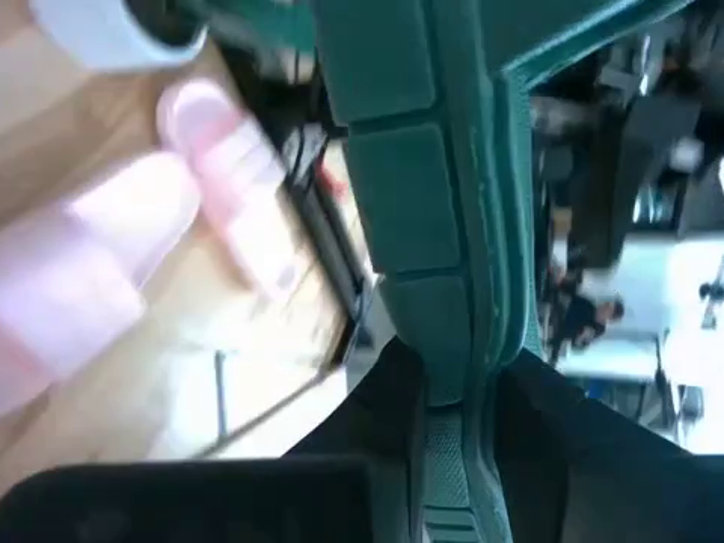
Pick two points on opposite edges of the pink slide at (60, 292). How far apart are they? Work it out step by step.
Actual size ~ 9.9 cm
Opposite edges: (21, 217), (94, 355)
Apparent size = sqrt((94 - 21)**2 + (355 - 217)**2) = 156 px
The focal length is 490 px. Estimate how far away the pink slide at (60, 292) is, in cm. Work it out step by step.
Distance = focal length * actual size / apparent size = 490 * 9.9 / 156 = 31.1 cm
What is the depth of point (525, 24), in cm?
7.6
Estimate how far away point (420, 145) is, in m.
0.081
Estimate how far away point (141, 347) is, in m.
0.422
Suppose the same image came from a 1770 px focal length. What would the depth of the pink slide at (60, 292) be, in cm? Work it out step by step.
Distance = focal length * actual size / apparent size = 1770 * 9.9 / 156 = 112.3 cm
